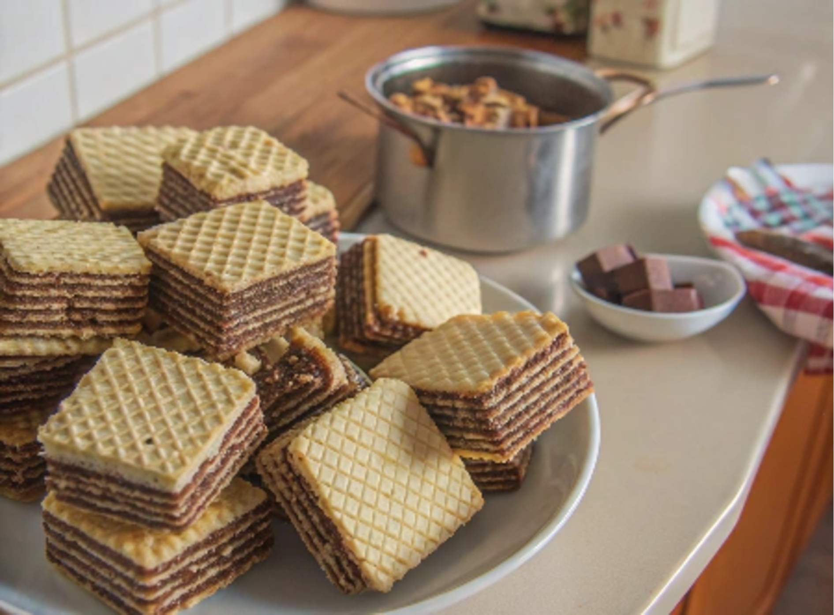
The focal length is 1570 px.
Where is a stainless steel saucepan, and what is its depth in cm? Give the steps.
Pixel: (505, 160)
Edge pixels: (379, 180), (772, 76)
Size in pixels = sqrt((772 - 379)^2 + (180 - 76)^2) = 407 px
True size ≈ 25.4 cm
Depth = focal length * true size / size in pixels = 1570 * 25.4 / 407 = 98.0 cm
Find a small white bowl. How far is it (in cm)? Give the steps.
Pixel: (672, 324)
Edge pixels: (594, 318), (746, 286)
Size in pixels = sqrt((746 - 594)^2 + (318 - 286)^2) = 155 px
True size ≈ 9.1 cm
Depth = focal length * true size / size in pixels = 1570 * 9.1 / 155 = 92.2 cm
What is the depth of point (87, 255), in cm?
76.1
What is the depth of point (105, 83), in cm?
113.4
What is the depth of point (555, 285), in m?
0.98
